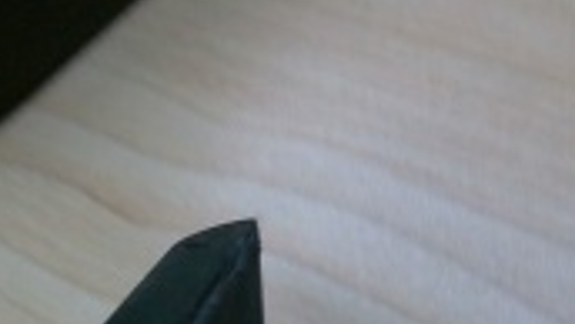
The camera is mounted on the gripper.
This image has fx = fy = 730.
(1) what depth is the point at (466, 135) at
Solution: around 144 mm
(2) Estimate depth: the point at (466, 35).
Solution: around 160 mm
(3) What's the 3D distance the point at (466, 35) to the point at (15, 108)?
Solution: around 99 mm
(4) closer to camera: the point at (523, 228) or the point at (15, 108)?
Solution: the point at (523, 228)
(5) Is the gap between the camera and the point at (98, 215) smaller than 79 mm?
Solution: nope
